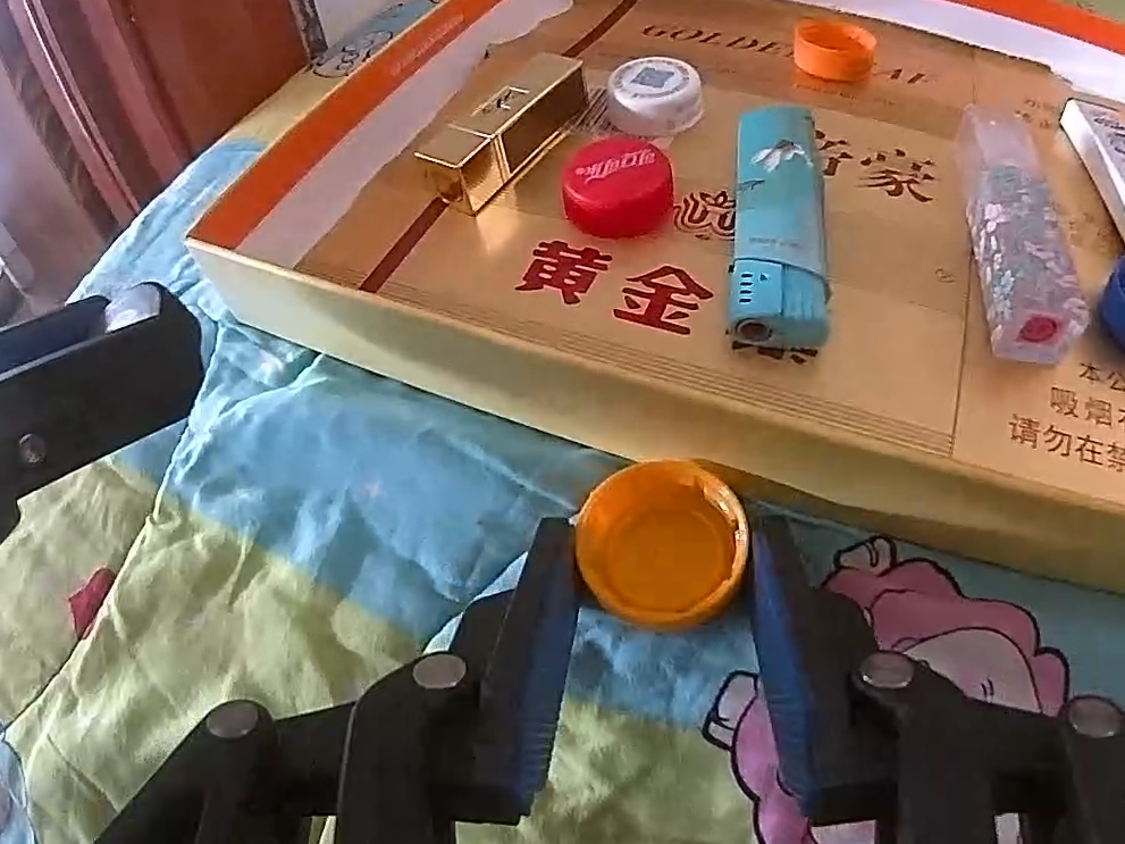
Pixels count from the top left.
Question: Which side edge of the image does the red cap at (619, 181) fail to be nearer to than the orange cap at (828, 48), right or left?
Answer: Right

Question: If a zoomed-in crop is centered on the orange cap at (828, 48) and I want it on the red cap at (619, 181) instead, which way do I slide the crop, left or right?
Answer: Left

